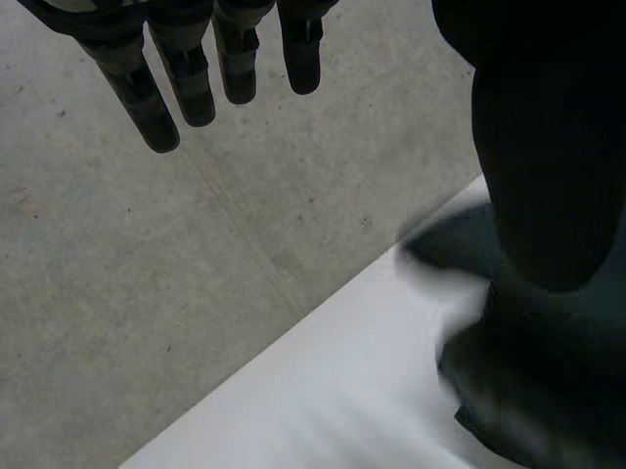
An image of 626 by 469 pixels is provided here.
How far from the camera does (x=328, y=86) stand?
2.446ft

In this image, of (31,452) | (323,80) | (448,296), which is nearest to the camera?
(448,296)

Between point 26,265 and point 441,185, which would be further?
point 441,185

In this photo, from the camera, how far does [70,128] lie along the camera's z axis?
576 mm

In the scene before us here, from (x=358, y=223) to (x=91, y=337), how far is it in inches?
19.38

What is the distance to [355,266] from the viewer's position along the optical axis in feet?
2.445

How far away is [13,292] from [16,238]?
0.250 feet

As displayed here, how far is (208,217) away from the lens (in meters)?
0.646

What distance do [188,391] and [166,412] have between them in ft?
0.144

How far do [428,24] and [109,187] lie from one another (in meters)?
0.742

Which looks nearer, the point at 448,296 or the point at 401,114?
the point at 448,296

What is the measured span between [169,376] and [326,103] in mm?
561

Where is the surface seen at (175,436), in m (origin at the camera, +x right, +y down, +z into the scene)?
(-0.201, 0.289, 0.554)

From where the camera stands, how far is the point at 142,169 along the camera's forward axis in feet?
2.005

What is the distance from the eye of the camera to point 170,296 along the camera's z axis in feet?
2.022

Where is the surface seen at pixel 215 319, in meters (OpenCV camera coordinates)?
(-0.164, 0.138, 0.641)

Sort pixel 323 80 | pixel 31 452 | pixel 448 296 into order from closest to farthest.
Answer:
pixel 448 296 → pixel 31 452 → pixel 323 80

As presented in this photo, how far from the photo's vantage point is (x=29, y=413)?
53.8 cm

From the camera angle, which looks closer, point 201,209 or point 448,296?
point 448,296

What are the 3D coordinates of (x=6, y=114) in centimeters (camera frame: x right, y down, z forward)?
(-44.2, -17.7, 54.7)

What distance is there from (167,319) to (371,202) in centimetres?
43.0

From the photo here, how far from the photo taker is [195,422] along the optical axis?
559 millimetres

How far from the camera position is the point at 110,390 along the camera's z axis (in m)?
0.576
